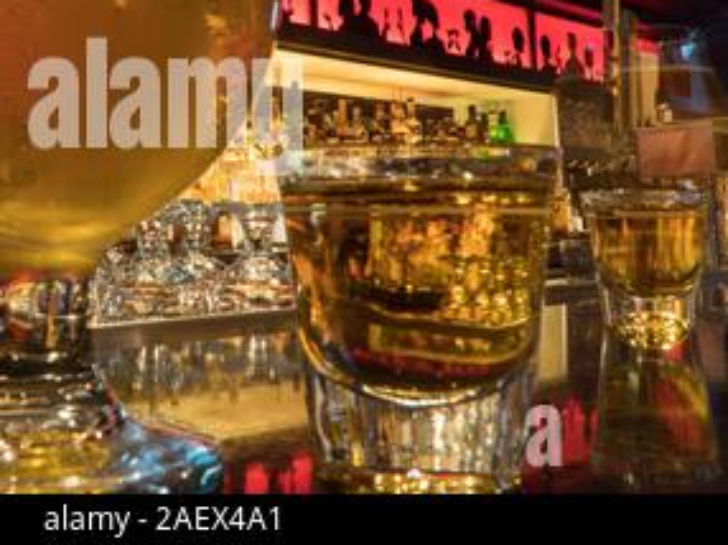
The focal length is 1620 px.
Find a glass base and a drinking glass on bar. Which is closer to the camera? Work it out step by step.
Glass base: at (31, 464), depth ≈ 34.7 cm
Drinking glass on bar: at (418, 309), depth ≈ 38.7 cm
Compare the depths: 34.7 < 38.7
Closer to the camera: glass base
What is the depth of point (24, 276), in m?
0.390
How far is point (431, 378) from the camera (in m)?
0.381
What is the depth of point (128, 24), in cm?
37.1
